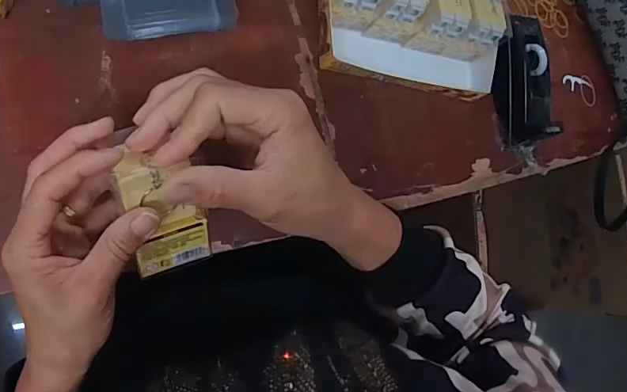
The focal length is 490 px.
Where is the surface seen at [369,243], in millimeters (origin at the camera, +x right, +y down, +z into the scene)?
(37, 29, 310)

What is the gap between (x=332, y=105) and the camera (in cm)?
48.9

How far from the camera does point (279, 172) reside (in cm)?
25.8

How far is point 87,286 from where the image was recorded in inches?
9.40

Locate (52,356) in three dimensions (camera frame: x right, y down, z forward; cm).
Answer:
(-14.6, 9.5, 24.1)

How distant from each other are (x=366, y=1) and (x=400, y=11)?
0.125 ft

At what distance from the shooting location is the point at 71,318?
0.772ft

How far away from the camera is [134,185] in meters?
0.253

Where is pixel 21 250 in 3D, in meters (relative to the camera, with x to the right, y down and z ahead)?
(-0.152, 0.030, 0.222)

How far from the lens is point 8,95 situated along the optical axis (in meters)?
0.372

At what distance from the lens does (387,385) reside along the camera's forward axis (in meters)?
0.270

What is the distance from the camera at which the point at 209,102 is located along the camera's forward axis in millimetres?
239

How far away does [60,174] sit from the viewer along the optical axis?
0.222 metres
